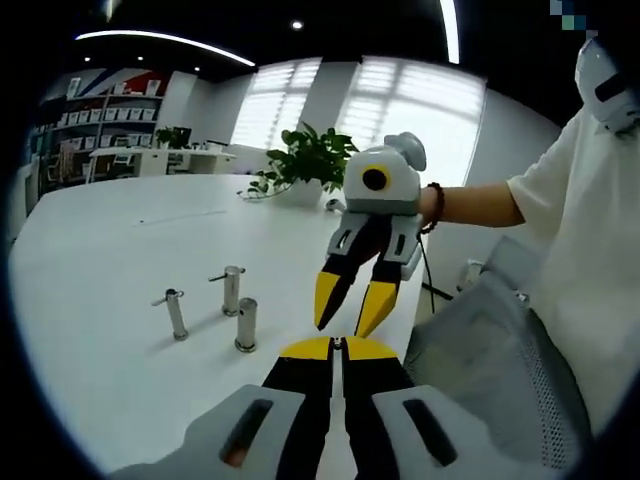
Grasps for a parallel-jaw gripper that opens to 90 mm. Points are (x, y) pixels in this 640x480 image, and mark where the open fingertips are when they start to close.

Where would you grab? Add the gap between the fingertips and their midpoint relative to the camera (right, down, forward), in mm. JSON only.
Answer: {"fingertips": [[227, 323], [265, 327]], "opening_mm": 41, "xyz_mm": [-91, 85, 195]}

